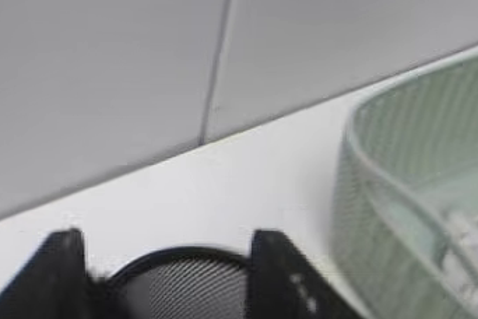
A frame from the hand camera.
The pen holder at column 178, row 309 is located 0.122m from the end effector's fingertips.
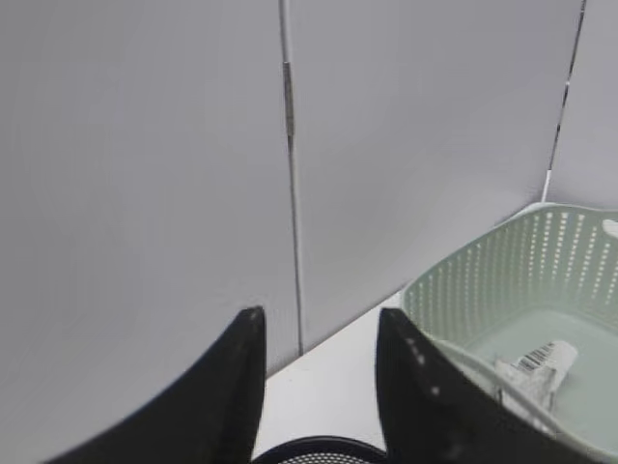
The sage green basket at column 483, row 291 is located 0.292m from the end effector's fingertips.
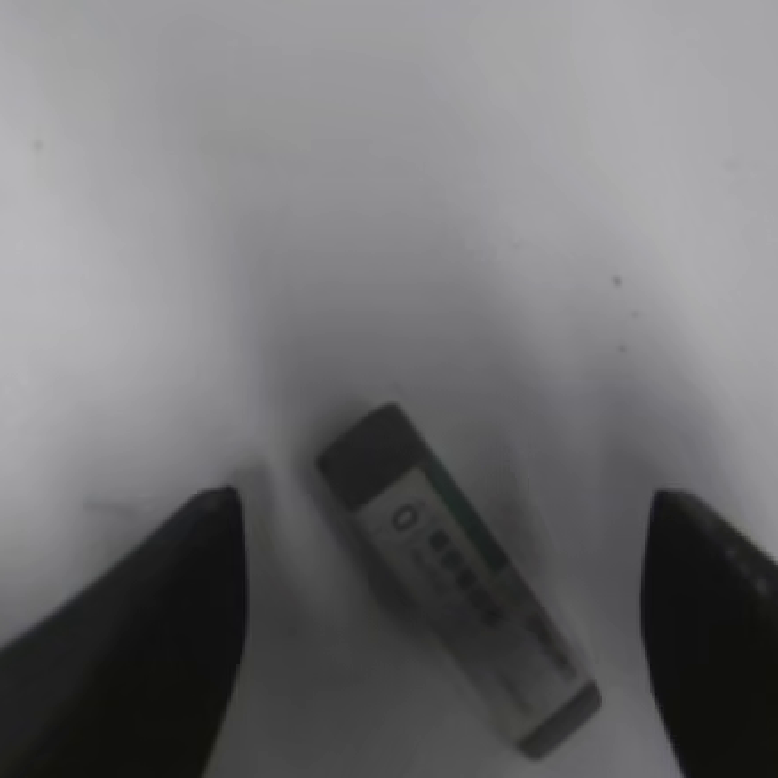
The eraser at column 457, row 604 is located 0.024m from the end effector's fingertips.
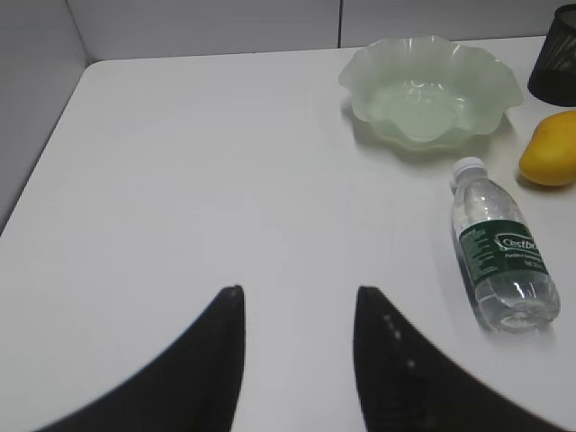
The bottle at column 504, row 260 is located 0.297m from the end effector's fingertips.
